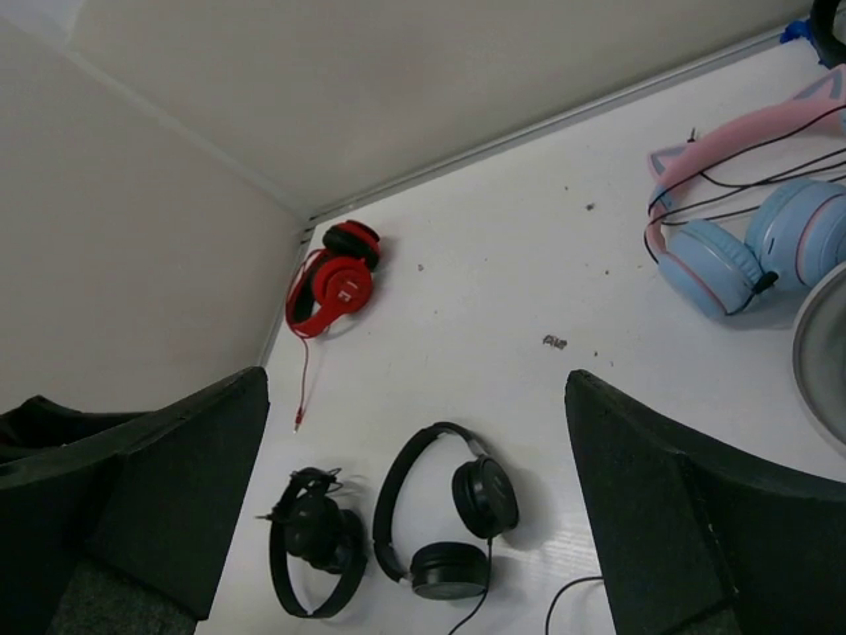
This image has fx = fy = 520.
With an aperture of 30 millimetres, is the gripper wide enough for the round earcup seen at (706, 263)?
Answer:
No
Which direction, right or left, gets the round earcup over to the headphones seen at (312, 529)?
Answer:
left
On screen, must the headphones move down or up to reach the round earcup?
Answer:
up
